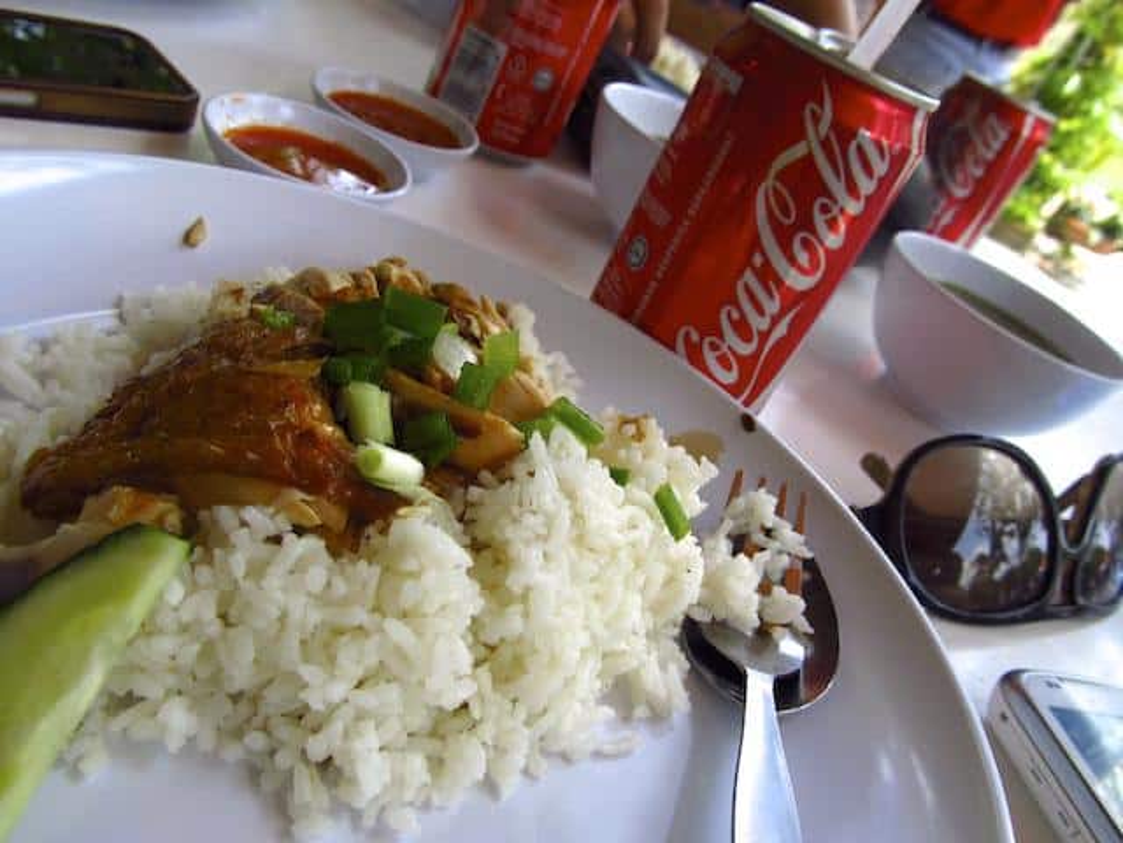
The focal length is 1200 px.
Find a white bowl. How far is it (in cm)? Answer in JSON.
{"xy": [300, 122], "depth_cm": 47.7}
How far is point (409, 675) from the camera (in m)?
0.303
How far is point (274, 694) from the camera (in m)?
0.296
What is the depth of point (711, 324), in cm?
42.3
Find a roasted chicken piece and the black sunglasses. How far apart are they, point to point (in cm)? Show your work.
Roasted chicken piece: pixel (221, 432), depth ≈ 30.7 cm
Black sunglasses: pixel (997, 533), depth ≈ 45.4 cm
Gap in the image plane ≈ 25.5 cm
Depth gap = 45.4 - 30.7 = 14.7 cm
Distance = √(gap in the image plane² + depth gap²) = √(25.5² + 14.7²) = 29.4 cm
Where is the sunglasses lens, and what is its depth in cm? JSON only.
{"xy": [976, 531], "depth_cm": 45.0}
